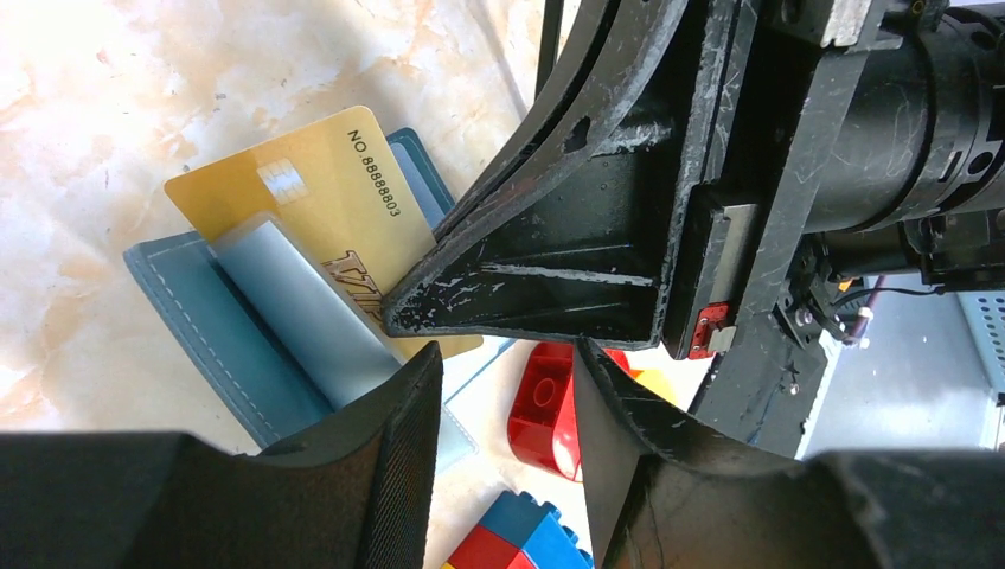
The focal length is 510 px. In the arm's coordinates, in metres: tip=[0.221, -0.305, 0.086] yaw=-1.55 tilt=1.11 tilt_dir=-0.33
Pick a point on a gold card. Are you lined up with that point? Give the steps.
Gold card: at (319, 177)
Going straight down, the gripper lands at: (408, 351)
Offset right in the image ≈ -0.055 m
Offset up in the image ≈ 0.042 m
Image right, in the arm's axes = (cos(yaw), sin(yaw)) = (cos(-1.55), sin(-1.55)) = (0.021, -1.000)
Image up, in the arm's axes = (-sin(yaw), cos(yaw)) = (1.000, 0.021)
Move = offset right × image right + offset up × image up = -0.055 × (0.021, -1.000) + 0.042 × (1.000, 0.021) = (0.041, 0.056) m
Target = tip + move = (0.221, -0.305) + (0.041, 0.056) = (0.262, -0.249) m
Length of the move = √(0.041² + 0.056²) = 0.069 m
Lined up (within 0.02 m)? 0.069 ≥ 0.02, so no
